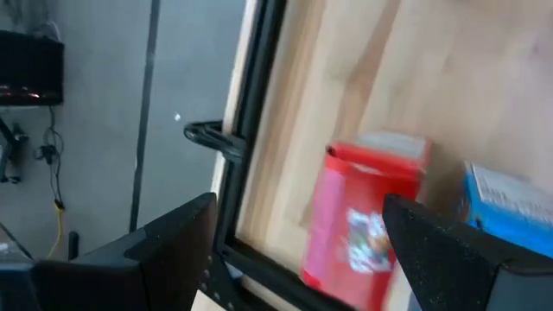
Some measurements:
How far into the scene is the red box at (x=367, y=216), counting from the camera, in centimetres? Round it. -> 11 cm
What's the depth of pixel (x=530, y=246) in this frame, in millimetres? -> 97 mm
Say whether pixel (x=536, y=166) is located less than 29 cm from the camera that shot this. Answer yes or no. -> Yes
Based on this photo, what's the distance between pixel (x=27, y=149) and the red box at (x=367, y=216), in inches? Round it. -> 133 in
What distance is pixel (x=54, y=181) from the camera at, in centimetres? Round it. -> 241 cm
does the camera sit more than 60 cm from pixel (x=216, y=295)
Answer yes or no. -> No
